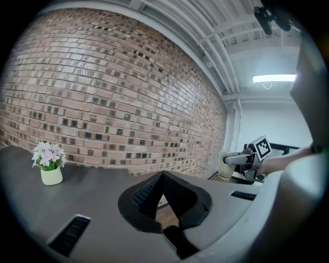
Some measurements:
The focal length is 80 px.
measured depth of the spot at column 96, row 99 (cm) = 40.9
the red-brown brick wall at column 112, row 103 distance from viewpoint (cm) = 47.6
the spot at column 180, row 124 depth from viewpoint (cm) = 89.2
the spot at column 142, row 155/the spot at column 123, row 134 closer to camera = spot at column 123, row 134
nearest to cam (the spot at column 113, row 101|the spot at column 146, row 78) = spot at column 113, row 101
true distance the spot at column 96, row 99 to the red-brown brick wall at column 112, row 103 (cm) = 11.5
